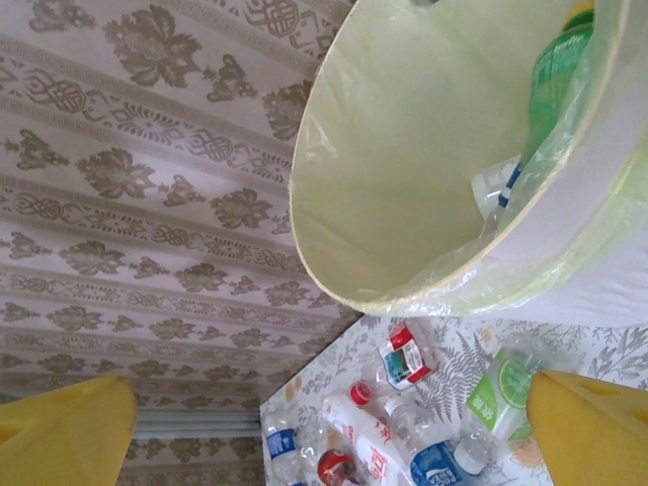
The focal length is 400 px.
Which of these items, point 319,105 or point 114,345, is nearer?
point 319,105

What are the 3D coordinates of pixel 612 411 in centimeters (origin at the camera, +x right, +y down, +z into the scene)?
(5.1, 3.0, 7.0)

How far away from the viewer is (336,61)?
13.52 inches

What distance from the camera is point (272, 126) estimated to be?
39.6cm

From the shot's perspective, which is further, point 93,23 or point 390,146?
point 390,146

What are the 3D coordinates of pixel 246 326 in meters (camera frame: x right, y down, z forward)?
(-0.136, 0.142, 0.669)

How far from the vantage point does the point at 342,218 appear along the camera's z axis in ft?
1.138

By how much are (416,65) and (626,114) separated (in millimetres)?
233

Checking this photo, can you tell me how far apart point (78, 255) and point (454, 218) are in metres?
0.441

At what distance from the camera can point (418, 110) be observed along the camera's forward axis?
1.235 feet

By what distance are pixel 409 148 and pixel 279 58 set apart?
14.7 centimetres

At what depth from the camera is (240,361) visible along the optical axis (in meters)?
0.764

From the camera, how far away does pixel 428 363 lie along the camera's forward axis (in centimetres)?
52.6

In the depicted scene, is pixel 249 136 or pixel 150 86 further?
pixel 249 136

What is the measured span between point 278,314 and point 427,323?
243 millimetres

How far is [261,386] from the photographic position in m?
0.865

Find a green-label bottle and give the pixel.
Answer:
(562,71)

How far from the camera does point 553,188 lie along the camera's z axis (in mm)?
151
